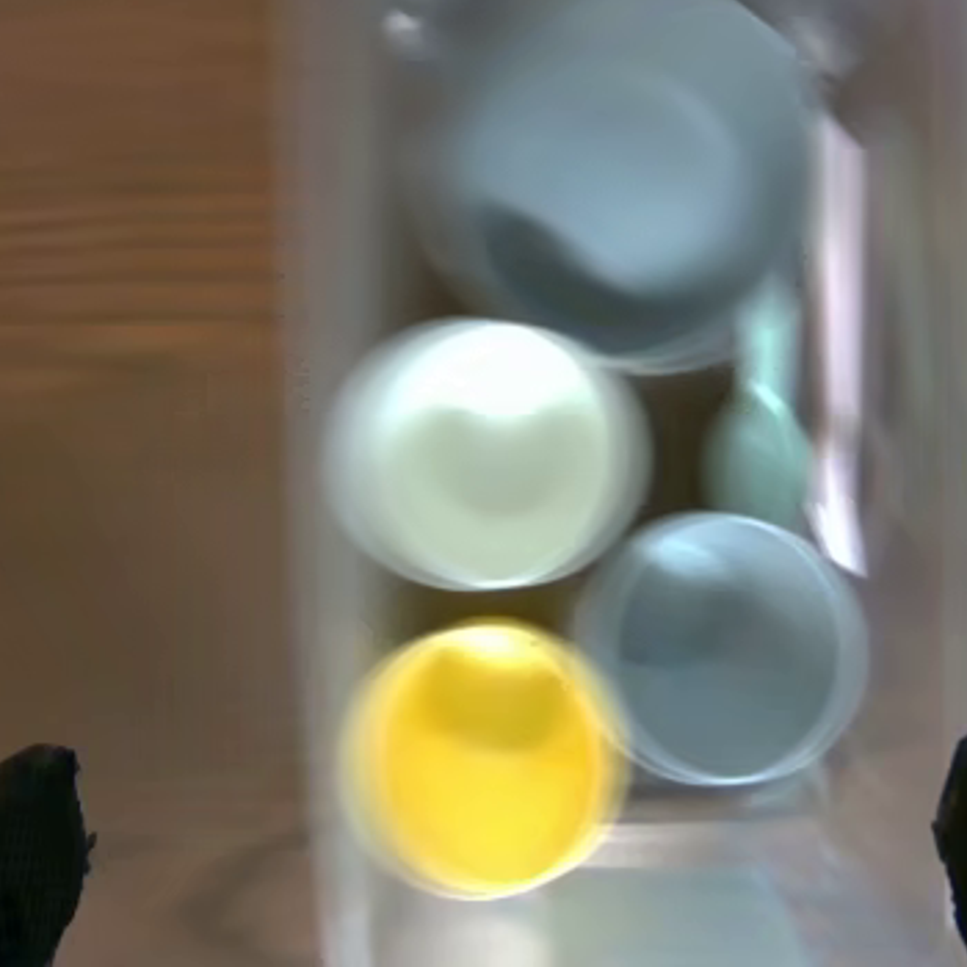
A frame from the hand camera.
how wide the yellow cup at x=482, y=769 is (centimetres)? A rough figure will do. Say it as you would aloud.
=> Eight centimetres.
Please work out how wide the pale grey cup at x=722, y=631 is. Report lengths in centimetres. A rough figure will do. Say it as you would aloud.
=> Seven centimetres.
